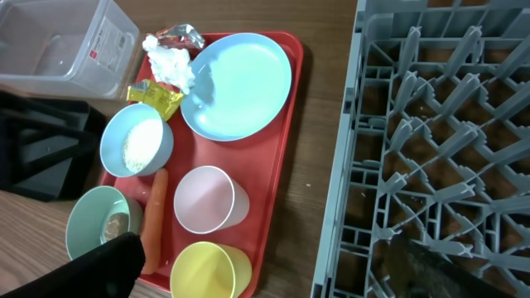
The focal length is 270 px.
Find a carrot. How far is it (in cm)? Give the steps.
Pixel: (153, 214)
Edge pixels: (148, 273), (158, 170)
Size in the image = √((158 − 148)² + (273 − 170)²) = 103 px
Physical size ≈ 14.5 cm
Distance from the camera = focal length × physical size / size in the image = 270 × 14.5 / 103 = 38.0 cm
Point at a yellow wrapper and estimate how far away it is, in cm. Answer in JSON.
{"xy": [146, 92], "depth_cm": 41.4}
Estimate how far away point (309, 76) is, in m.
0.402
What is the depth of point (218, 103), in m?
0.432
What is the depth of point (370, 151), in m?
0.338
